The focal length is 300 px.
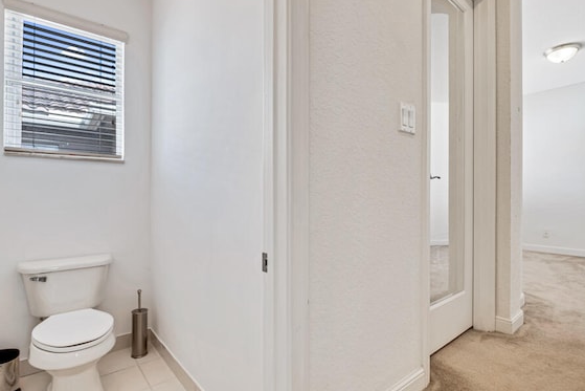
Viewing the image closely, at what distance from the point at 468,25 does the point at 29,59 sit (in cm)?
279

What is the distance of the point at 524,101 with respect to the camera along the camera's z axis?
494 centimetres

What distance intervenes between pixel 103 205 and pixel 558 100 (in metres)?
6.15

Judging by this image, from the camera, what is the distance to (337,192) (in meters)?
1.06

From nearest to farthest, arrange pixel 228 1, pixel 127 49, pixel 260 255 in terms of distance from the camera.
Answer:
1. pixel 260 255
2. pixel 228 1
3. pixel 127 49

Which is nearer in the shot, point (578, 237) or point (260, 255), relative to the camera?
point (260, 255)

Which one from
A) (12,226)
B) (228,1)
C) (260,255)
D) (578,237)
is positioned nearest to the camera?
(260,255)

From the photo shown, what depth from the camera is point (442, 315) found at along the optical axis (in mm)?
1711

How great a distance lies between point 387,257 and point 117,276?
187 centimetres

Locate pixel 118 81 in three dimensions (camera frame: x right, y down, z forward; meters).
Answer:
(-1.23, -0.81, 2.23)

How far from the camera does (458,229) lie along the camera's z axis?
1953 millimetres

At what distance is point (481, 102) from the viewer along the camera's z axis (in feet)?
6.41

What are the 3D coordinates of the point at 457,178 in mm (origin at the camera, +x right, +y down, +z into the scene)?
(1100, -111, 1952)

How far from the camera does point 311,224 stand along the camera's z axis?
0.98 m

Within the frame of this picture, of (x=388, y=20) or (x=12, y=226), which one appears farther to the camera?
(x=12, y=226)

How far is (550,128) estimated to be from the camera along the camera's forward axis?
4.59 meters

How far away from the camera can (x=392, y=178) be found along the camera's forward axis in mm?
1259

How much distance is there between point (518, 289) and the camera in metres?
2.02

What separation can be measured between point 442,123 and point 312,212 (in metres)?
1.40

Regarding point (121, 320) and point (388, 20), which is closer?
point (388, 20)

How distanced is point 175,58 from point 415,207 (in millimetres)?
1659

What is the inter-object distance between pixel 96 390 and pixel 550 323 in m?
2.84

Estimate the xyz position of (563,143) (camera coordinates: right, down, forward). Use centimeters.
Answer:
(420, -81, 445)
